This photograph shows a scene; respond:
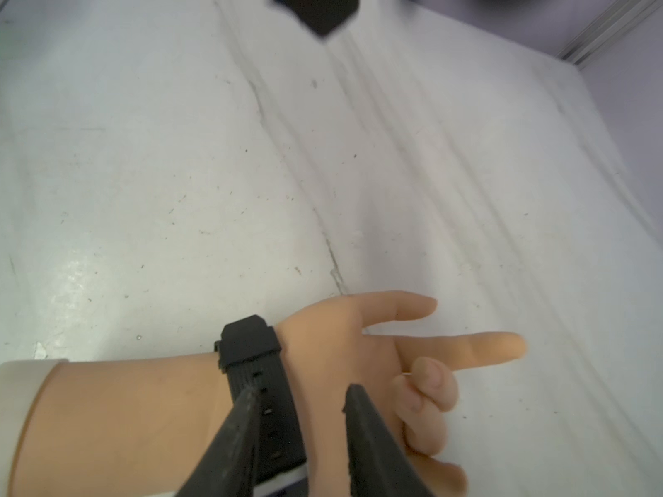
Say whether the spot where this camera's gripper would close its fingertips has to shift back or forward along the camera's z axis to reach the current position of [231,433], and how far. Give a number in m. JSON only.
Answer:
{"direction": "back", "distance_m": 0.025}

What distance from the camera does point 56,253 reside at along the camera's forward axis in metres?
0.146

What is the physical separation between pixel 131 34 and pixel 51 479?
0.285m

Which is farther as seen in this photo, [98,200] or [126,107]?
[126,107]

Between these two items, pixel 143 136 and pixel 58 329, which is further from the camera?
pixel 143 136

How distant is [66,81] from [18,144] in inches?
2.28

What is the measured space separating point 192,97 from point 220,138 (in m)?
0.042

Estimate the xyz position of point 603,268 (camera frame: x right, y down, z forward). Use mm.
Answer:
(288, 19, 334)

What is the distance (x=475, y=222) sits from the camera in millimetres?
287

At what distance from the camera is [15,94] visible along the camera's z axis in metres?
0.165

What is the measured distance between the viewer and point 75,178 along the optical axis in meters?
0.163

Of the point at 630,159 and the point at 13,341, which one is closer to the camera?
the point at 13,341

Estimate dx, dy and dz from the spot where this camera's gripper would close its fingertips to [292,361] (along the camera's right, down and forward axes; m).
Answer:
(-0.008, -0.001, 0.030)

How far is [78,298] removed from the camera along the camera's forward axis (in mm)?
144

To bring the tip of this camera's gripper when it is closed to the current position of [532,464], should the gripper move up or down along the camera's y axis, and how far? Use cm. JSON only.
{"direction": "down", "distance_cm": 9.5}

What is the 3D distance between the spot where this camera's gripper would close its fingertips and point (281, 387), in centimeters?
1.8

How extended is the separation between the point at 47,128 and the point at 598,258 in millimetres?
516

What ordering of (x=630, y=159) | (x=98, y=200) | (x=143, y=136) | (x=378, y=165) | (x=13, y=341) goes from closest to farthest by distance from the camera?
(x=13, y=341) < (x=98, y=200) < (x=143, y=136) < (x=378, y=165) < (x=630, y=159)

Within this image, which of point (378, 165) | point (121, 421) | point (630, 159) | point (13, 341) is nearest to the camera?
point (121, 421)

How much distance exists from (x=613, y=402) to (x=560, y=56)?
0.543 meters

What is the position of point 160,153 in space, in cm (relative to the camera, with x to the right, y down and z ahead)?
(-12.6, -6.5, 19.0)

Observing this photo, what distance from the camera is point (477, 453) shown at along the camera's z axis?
206mm

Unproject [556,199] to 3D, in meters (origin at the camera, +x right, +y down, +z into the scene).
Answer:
(0.255, -0.052, 0.350)

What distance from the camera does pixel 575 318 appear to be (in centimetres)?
29.0

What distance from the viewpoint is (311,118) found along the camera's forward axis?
255 mm

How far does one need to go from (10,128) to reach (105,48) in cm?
9.3

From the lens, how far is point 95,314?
145mm
